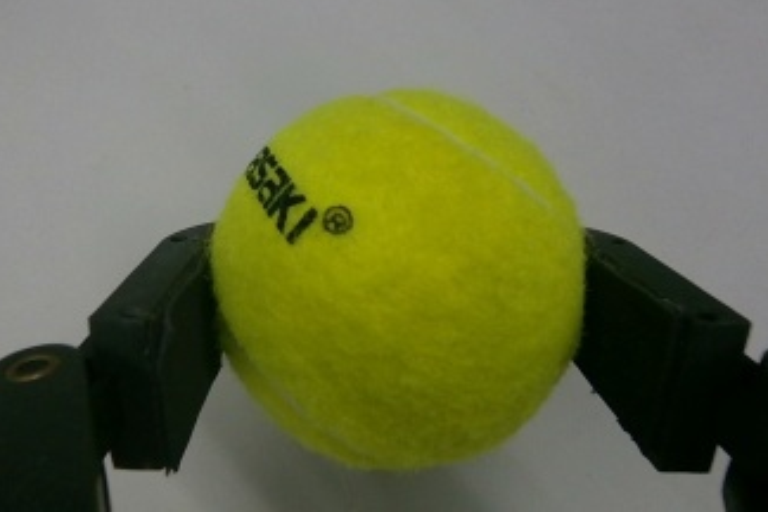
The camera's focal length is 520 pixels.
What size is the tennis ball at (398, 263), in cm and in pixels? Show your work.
Physical size ~ 5.6 cm
Opposite edges: (398, 91), (398, 468)
Size in pixels = 468 - 91 = 377 px
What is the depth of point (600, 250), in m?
0.087
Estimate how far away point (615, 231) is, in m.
0.165
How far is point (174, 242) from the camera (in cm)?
8.9
